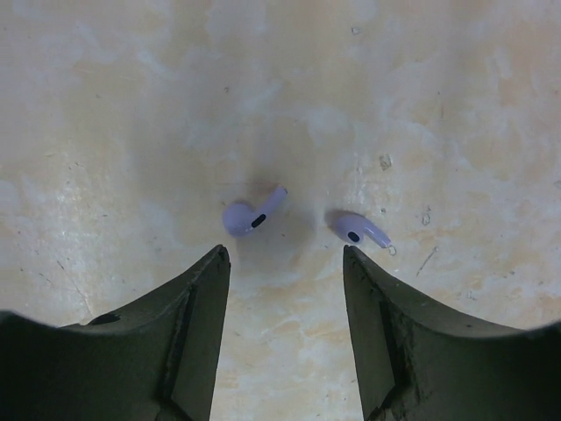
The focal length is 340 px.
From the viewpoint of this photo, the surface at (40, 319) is 16.3 cm away.
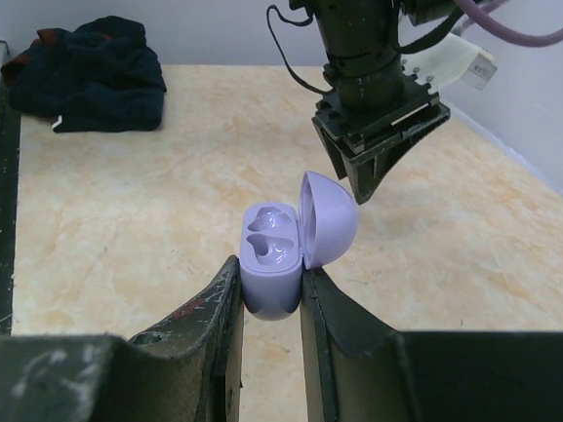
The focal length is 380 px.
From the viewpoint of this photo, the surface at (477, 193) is 53.5 cm away.
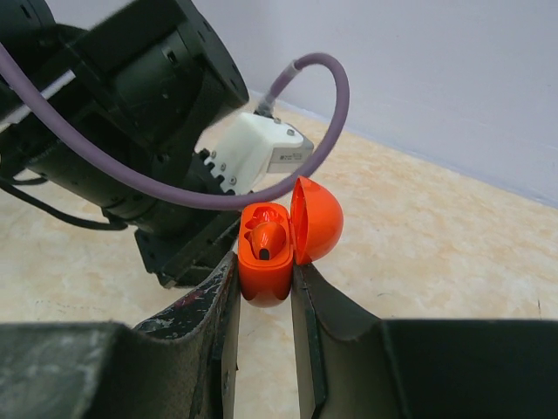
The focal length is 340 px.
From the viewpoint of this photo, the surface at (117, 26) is 15.6 cm away.
